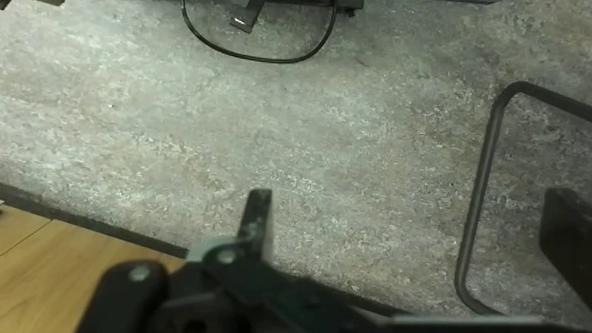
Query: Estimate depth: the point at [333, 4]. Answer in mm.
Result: 1093 mm
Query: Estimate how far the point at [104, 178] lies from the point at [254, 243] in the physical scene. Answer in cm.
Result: 114.9 cm
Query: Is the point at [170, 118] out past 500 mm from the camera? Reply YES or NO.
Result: YES
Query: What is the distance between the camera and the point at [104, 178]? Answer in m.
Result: 1.188 m
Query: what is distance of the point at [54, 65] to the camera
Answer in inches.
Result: 44.4 in
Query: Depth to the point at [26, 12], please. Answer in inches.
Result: 43.3 in
